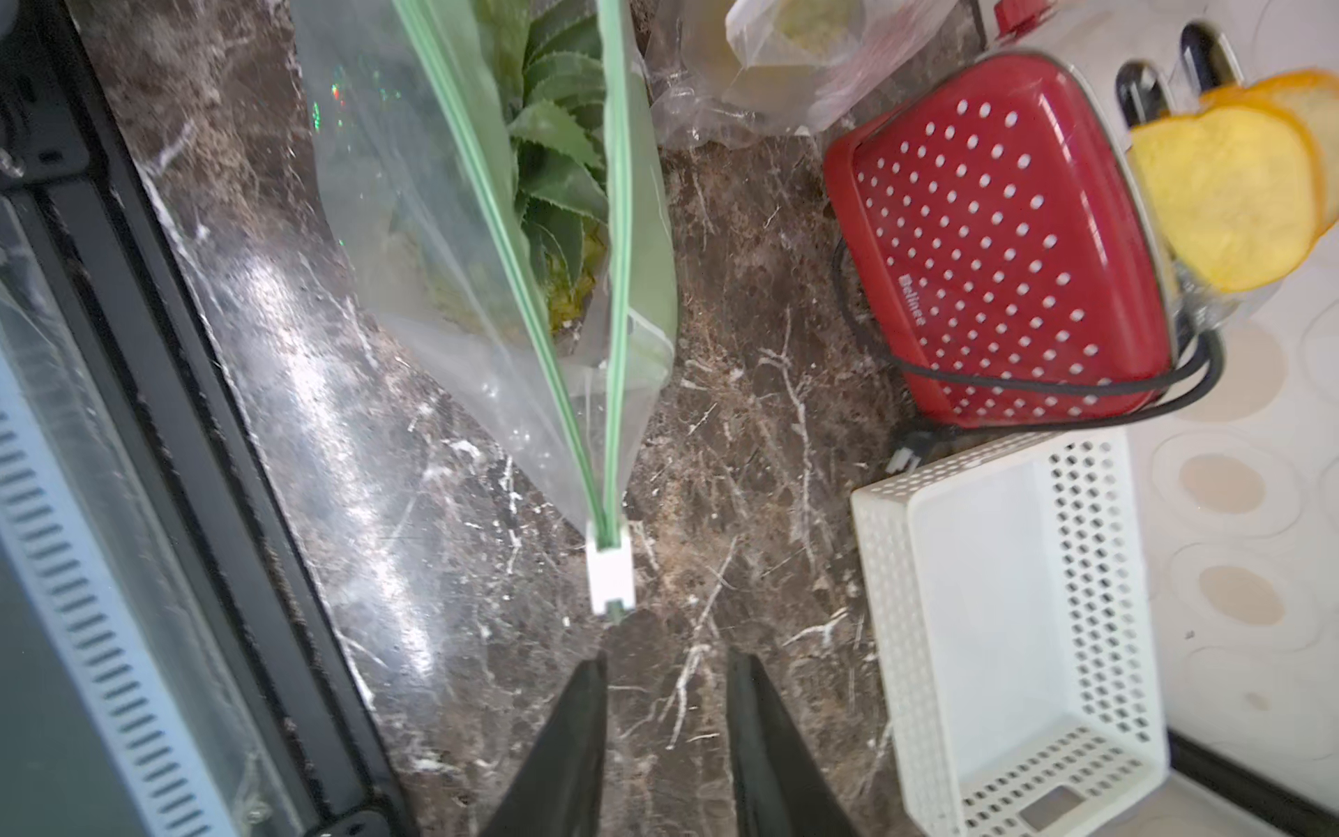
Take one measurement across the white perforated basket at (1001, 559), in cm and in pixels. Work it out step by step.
Physical span ~ 26.5 cm
Opposite edges: (880, 659), (1149, 621)
Apparent span = sqrt((1149 - 880)**2 + (659 - 621)**2) = 272 px
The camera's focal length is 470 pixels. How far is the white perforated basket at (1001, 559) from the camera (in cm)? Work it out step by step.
Distance from the camera = focal length * physical span / apparent span = 470 * 26.5 / 272 = 45.8 cm
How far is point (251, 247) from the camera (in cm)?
30.5
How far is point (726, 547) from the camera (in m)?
0.406
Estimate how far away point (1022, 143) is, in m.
0.277
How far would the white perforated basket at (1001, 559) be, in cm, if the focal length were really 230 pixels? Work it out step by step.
Distance from the camera = focal length * physical span / apparent span = 230 * 26.5 / 272 = 22.4 cm
